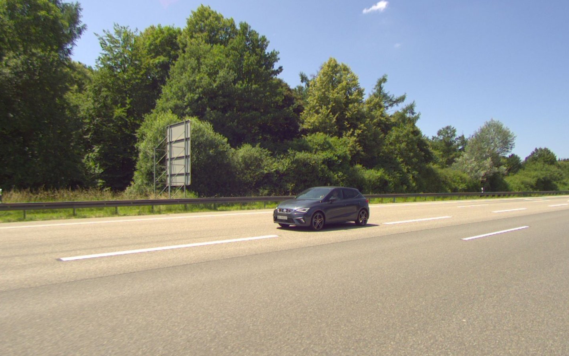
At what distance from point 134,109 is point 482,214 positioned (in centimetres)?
3378

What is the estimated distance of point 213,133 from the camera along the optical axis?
34027 mm

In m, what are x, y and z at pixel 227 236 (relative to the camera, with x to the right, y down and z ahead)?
(-1.67, 1.62, 11.36)

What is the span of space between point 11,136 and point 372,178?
33332mm

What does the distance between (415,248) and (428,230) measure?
4123 millimetres

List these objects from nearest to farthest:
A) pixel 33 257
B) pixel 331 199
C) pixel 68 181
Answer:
1. pixel 33 257
2. pixel 331 199
3. pixel 68 181

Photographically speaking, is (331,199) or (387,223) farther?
(387,223)

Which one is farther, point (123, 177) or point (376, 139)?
point (376, 139)

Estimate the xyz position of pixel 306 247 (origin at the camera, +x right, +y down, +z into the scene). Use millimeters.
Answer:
(502, 1593, 9485)

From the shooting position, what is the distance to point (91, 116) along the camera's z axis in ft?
145

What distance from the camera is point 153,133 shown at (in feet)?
90.2

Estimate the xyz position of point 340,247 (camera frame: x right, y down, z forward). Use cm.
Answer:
(133, 160, 958)

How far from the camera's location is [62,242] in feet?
31.8

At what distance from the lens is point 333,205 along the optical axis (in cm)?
1368

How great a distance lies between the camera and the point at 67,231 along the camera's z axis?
1179 centimetres

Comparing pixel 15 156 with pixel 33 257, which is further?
pixel 15 156

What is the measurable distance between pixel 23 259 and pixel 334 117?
4127 cm

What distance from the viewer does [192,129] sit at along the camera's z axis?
27.9 metres

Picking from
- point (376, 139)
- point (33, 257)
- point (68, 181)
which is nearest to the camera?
point (33, 257)

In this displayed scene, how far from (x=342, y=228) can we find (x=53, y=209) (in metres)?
15.2

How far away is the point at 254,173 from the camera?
31.3 metres

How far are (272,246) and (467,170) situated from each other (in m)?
61.4

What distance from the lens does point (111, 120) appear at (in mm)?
43191
